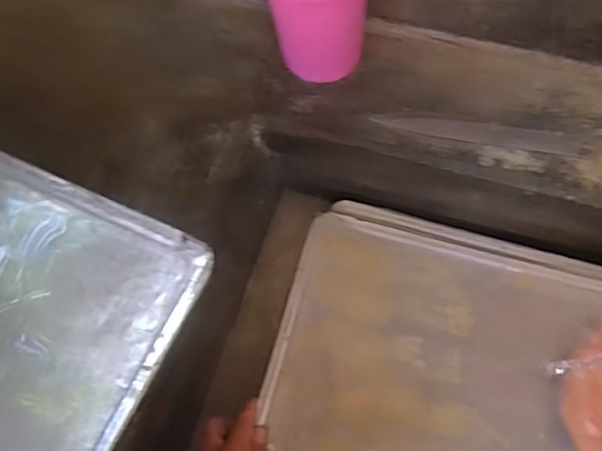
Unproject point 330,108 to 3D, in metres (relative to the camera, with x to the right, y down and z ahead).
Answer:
(0.028, -0.110, 0.495)

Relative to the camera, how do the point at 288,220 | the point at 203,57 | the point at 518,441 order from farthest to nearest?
1. the point at 288,220
2. the point at 203,57
3. the point at 518,441

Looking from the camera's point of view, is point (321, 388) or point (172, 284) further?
point (321, 388)

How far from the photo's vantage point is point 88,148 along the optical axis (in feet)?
1.67

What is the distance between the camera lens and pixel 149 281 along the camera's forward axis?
387 mm

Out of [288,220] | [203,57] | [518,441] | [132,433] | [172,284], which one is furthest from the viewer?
[288,220]

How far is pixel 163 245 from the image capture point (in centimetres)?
39.3

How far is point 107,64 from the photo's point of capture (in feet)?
1.76

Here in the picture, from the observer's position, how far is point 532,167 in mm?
456

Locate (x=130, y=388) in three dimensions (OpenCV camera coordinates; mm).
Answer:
(-107, 103, 362)

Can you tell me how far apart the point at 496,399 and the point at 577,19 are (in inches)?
13.63

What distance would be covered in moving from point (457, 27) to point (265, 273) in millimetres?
329

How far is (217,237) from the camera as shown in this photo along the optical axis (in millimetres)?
486

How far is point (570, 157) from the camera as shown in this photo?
1.480 feet

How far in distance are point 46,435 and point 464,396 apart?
1.112 ft

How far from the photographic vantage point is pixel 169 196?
487mm

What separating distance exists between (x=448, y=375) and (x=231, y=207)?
256 millimetres

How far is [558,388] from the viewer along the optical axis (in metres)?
0.48

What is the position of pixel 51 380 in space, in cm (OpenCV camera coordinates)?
(-16.3, 10.1, 38.0)

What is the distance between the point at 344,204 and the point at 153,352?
10.76 inches

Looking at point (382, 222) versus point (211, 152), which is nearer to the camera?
point (211, 152)

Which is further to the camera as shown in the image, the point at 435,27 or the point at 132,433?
the point at 435,27

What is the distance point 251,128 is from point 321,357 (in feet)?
0.74
